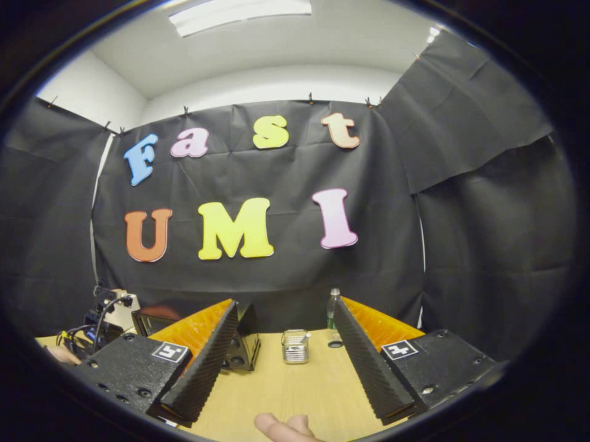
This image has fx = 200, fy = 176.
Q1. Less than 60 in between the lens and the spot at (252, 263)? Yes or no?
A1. yes

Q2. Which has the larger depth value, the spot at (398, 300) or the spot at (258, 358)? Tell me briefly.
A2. It's the spot at (398, 300).

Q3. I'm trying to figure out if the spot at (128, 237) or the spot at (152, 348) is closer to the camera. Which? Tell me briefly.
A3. The nearer one is the spot at (152, 348).

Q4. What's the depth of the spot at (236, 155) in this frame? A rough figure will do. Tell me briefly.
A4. About 37 in from the camera.

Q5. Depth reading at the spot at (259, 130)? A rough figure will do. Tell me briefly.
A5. The spot at (259, 130) sits about 38 in away.

